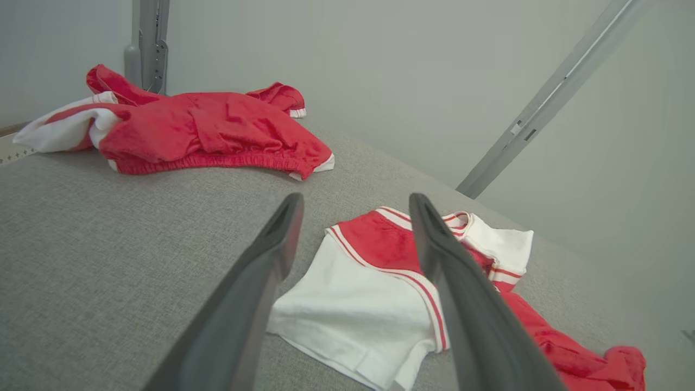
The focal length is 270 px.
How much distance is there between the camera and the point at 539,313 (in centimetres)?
30.4

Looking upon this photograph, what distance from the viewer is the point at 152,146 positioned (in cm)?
20.9

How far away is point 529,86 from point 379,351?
0.723 meters

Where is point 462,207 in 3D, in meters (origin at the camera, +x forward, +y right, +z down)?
(0.438, 0.192, 0.035)

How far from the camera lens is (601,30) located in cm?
56.2

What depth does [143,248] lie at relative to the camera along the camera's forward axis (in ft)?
0.616

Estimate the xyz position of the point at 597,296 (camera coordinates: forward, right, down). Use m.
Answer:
(0.408, 0.404, 0.178)

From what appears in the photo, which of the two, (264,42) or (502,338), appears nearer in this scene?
(502,338)

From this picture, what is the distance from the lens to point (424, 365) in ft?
0.679

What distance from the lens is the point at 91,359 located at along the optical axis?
0.138m

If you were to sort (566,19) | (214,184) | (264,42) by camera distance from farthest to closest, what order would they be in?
(264,42) → (566,19) → (214,184)

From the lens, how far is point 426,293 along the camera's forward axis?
20.6 cm

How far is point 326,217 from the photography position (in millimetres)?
280

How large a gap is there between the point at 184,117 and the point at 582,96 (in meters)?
0.850

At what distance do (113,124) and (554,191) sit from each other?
97.4 centimetres

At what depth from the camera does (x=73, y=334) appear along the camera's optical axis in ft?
0.462

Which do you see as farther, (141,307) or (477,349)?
(141,307)

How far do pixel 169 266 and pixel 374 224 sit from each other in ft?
0.614

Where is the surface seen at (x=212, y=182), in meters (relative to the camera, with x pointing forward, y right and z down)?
(0.256, -0.132, -0.004)

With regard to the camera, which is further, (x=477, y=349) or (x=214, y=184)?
(x=214, y=184)

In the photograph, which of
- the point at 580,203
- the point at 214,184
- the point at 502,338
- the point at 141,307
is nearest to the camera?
the point at 502,338

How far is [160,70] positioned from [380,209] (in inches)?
33.97

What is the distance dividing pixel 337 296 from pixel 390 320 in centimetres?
4.3
